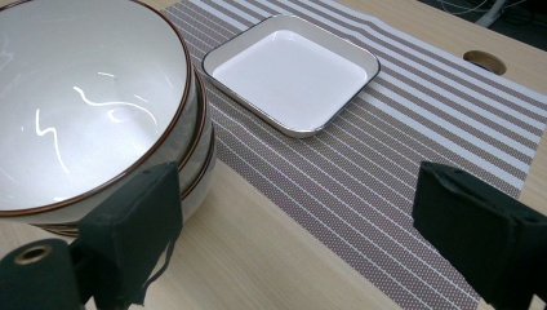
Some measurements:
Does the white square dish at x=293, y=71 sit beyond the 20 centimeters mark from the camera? yes
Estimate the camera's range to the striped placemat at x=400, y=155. approximately 25.6 centimeters
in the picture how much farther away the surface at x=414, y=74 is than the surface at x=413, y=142 approximately 5.9 centimeters
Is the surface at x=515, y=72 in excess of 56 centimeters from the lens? no
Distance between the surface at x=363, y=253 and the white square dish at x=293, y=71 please approximately 20.1 centimeters
